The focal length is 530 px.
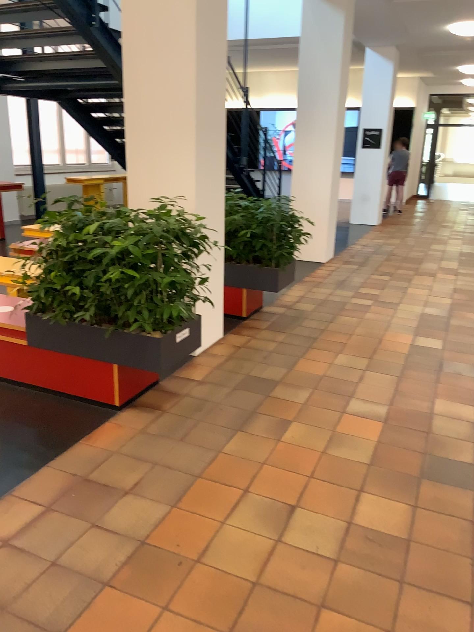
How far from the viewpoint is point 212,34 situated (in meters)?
3.68

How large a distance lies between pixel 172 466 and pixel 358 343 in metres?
2.26

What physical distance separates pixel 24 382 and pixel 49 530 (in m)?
1.51

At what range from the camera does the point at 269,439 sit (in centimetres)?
296

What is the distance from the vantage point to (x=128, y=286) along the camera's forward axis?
3000mm

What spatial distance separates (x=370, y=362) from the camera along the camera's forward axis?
405 centimetres

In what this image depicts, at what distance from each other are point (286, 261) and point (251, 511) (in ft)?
9.31

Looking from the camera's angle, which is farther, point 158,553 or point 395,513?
point 395,513

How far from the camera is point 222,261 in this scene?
14.3ft

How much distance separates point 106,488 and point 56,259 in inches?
56.1

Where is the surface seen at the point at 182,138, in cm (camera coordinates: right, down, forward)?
(-37, -118, 364)

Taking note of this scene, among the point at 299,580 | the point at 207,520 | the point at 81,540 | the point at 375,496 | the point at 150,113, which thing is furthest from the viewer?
the point at 150,113

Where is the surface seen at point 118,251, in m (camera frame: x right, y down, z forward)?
(-0.69, -0.34, 3.10)

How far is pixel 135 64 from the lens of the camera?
3.67 m

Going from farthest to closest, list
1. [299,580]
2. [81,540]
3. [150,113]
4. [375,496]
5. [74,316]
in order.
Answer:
[150,113] → [74,316] → [375,496] → [81,540] → [299,580]

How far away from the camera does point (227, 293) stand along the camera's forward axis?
15.3ft

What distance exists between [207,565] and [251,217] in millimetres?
3288

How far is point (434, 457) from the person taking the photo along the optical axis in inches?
113

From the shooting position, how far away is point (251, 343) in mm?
4355

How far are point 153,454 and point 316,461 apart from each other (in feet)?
2.82

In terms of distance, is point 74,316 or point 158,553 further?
point 74,316

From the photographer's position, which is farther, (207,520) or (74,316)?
(74,316)

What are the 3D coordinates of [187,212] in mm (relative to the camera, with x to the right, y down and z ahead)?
(-332, -664, 3611)
